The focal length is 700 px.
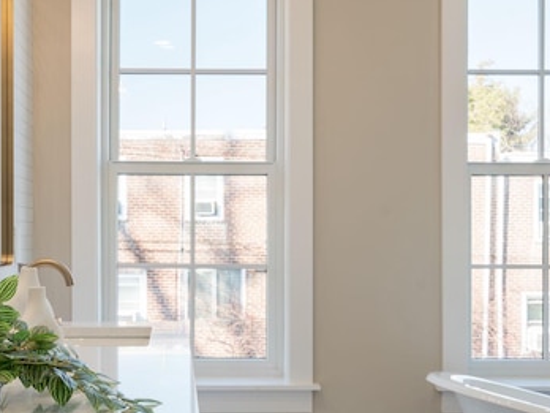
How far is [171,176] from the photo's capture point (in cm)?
272

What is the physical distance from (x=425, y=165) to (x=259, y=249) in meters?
0.69

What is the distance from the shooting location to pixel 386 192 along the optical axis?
105 inches

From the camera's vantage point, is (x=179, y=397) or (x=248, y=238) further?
(x=248, y=238)

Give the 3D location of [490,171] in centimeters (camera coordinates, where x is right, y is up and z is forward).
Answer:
(83, 13, 283)

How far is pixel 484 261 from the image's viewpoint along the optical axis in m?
2.83

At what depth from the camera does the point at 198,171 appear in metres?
2.71

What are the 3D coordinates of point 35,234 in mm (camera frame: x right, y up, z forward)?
(-895, -106, 2539)

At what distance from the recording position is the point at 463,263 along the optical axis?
2663 mm

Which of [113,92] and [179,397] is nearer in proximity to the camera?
[179,397]

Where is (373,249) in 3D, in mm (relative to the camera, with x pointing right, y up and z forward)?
(362, -160, 2648)

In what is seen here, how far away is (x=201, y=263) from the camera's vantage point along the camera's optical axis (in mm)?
2713

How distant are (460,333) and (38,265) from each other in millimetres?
1558

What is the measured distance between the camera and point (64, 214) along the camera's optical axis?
2.55m

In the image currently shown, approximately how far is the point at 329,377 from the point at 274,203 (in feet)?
2.26

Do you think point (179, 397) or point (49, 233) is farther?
point (49, 233)

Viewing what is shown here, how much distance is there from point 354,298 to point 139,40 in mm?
1292

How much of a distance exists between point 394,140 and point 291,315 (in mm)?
751

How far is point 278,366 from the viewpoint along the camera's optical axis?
2716mm

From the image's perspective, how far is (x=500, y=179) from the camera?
9.37 ft

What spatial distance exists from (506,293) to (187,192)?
1.31 m
